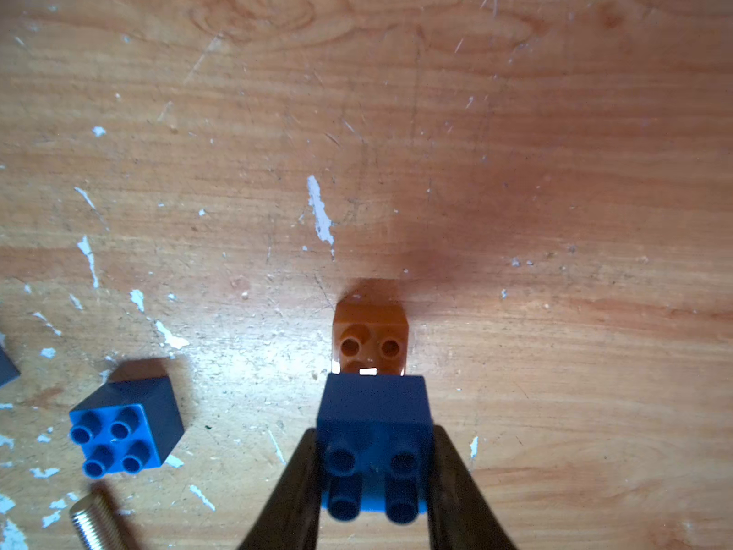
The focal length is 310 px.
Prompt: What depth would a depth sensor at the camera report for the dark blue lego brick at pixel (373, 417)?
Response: approx. 8.3 cm

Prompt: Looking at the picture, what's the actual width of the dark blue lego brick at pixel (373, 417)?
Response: approx. 3.0 cm

